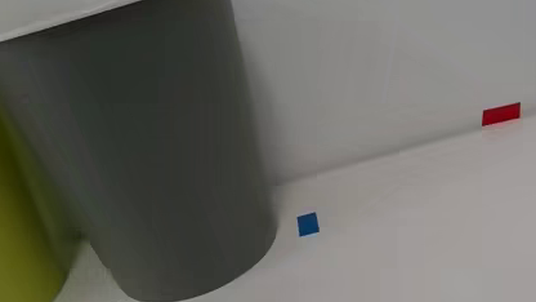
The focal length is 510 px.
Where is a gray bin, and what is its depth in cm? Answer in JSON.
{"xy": [153, 136], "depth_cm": 34.8}
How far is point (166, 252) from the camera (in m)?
0.393
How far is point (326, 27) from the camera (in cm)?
50.2
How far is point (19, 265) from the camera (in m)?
0.429
